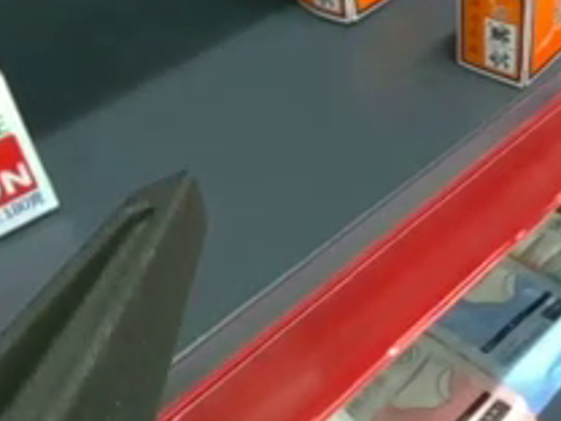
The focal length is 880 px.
Is the spot at pixel (443, 52) further away from the camera than the spot at pixel (346, 333)?
Answer:
yes
the spot at pixel (368, 344) or the spot at pixel (500, 85) nearer to camera
Answer:
spot at pixel (368, 344)
how far away is the spot at pixel (430, 41) from the camera in this shot
In cm, please.
Answer:
38.2
Okay, the spot at pixel (395, 68) versus the spot at pixel (349, 238): which one's closer to the camera?
Answer:
spot at pixel (349, 238)
What distance separates the spot at pixel (346, 333) from the spot at pixel (500, 85)? In cm, please.
Answer:
12.7
Give the 3D distance separating the spot at pixel (443, 52) and the spot at pixel (395, 68). In cm, please.
Answer:
2.3
Measure the spot at pixel (349, 238) to the spot at pixel (368, 344), straight line. In cm, please.
Answer:
3.6
